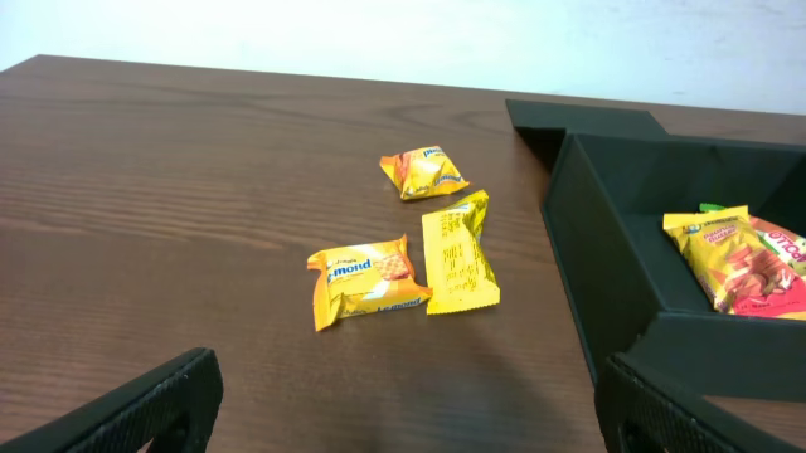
**Question:** What's the approach-axis offset to the long packet seen at <782, 240> from the fingertips? Answer in centimeters. Round it. Answer in JSON.
**Answer:** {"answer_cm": 20}

**Question:** How far is the yellow candy packet seen at <462, 283> from the end effector fingertips? Answer in centimeters. Round it. Answer in JSON.
**Answer:** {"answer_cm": 19}

**Question:** Is the long packet seen at <782, 240> located on the left relative to the gripper in this image? Answer in JSON.
**Answer:** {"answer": false}

